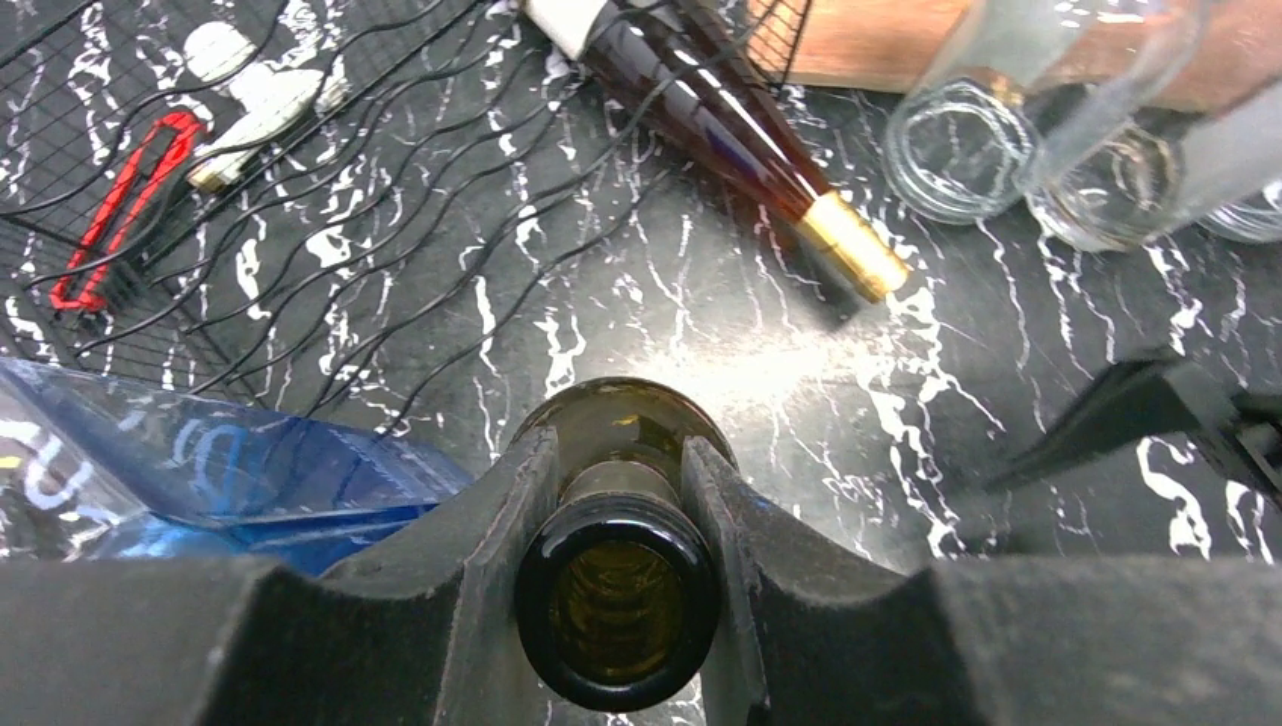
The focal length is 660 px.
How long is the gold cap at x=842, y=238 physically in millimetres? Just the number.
63

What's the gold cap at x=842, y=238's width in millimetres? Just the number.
26

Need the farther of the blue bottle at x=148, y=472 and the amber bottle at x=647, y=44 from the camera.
amber bottle

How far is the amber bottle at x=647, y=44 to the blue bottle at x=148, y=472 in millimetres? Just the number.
319

